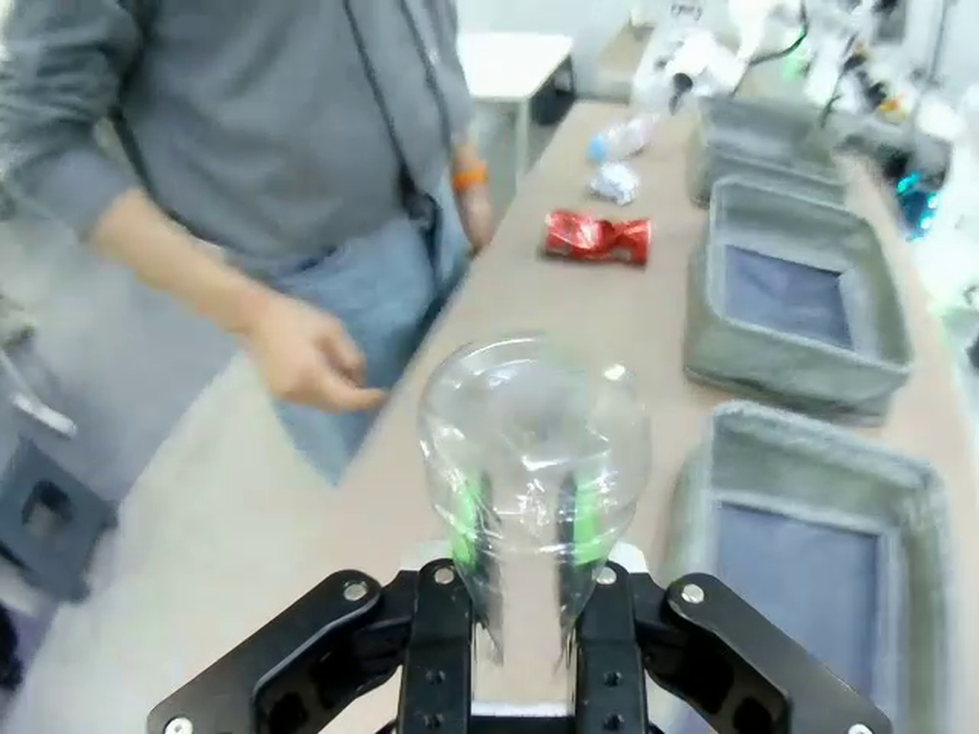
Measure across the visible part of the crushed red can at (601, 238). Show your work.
True size ≈ 11.8 cm
Opposite edges: (546, 232), (650, 244)
Size in the image = √((650 − 546)² + (244 − 232)²) = 105 px
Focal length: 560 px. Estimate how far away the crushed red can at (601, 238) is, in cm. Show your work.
Depth = focal length × true size / size in the image = 560 × 11.8 / 105 = 62.9 cm
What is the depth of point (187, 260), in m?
0.392
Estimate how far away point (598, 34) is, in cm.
300.3
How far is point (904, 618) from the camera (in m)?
0.312
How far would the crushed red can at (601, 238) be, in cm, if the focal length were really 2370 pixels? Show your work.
Depth = focal length × true size / size in the image = 2370 × 11.8 / 105 = 266.3 cm
